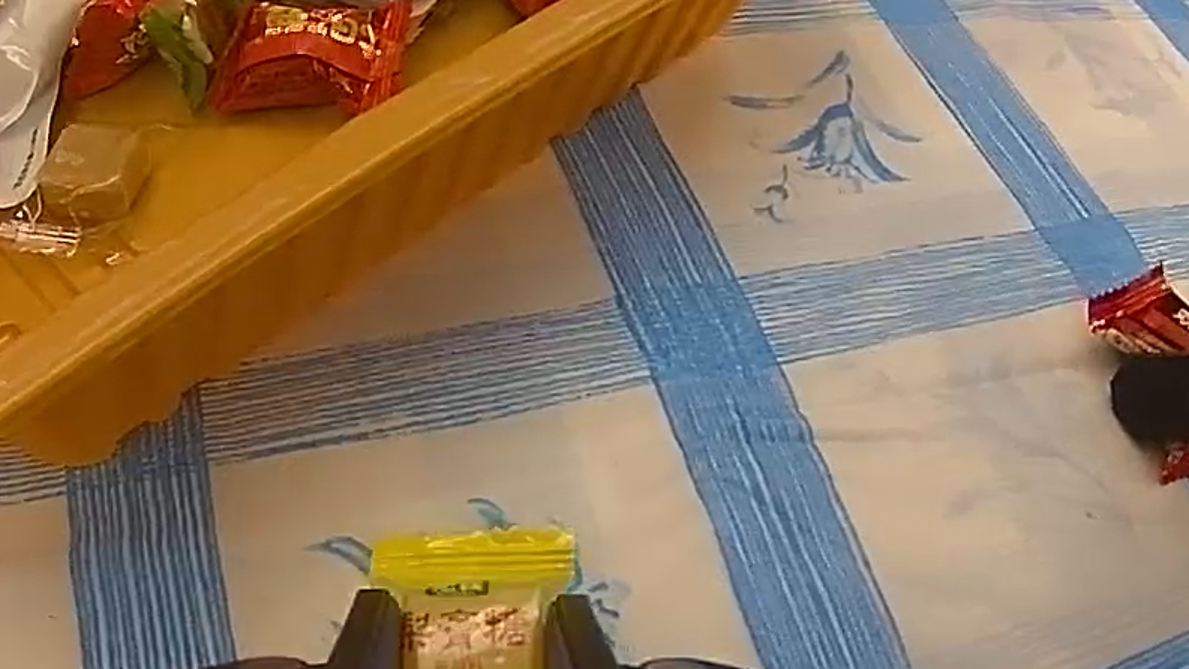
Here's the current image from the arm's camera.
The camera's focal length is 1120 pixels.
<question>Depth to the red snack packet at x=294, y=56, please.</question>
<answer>0.256 m</answer>
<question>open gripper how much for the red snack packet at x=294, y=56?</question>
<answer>0.024 m</answer>
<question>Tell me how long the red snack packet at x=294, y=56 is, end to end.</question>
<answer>0.044 m</answer>
